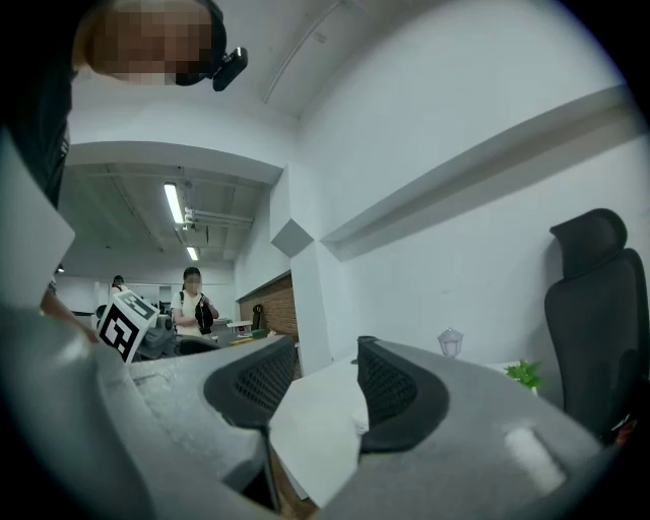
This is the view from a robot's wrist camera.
If you measured straight from the standing person located at 194,302 to the surface at 371,380 with a ruler, what would you get? [inches] A rough figure will do.
Roughly 69 inches.
Between the surface at 236,236 and the standing person located at 194,302, which is further from where the shot was taken?
The surface at 236,236.
please estimate depth for the surface at 358,332
[inches] A rough figure will do.
Roughly 35 inches.
I want to know how far the surface at 231,216 is from the camera. [inches] A rough figure will do.
Roughly 110 inches.
need distance the surface at 264,142 to the surface at 231,216
[inches] A rough figure will do.
Roughly 88 inches.
I want to know how far the surface at 264,142 is from the camera. [inches] A rough figure will do.
Roughly 43 inches.
